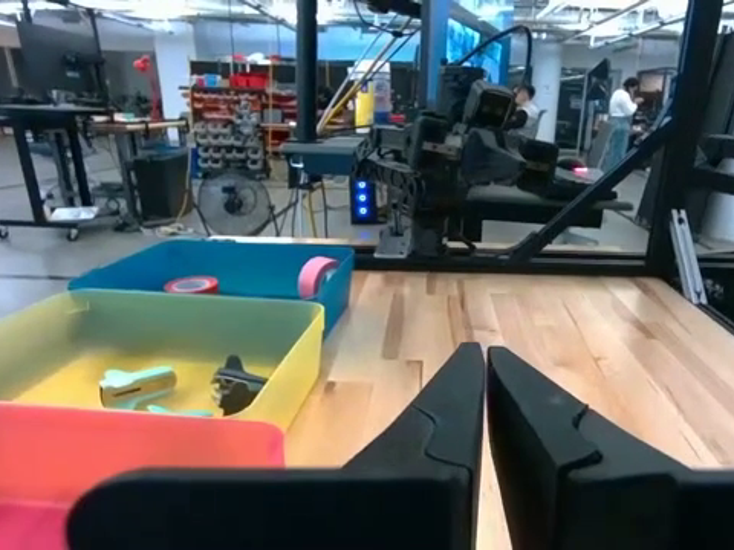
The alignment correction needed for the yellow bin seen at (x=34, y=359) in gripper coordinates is 12.0 inches to the left and 4.8 inches down.
